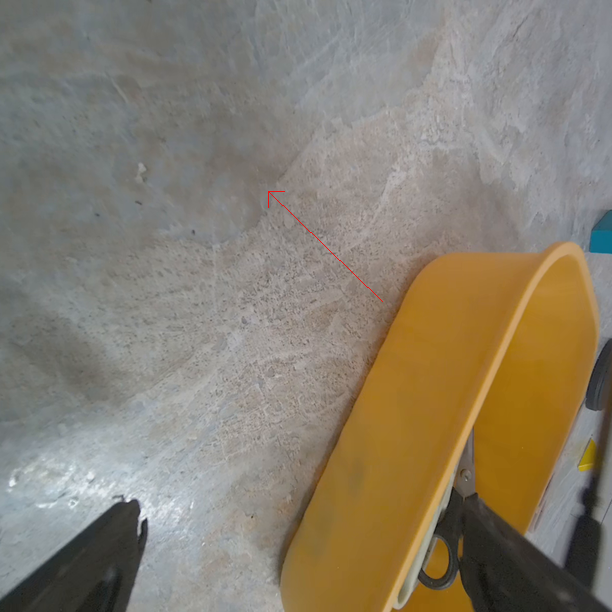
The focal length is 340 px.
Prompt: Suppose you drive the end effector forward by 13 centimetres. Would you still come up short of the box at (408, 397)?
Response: No

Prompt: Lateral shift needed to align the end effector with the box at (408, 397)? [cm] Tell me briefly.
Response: Measured sideways from the fingers, the position of the box at (408, 397) is 4.8 centimetres right.

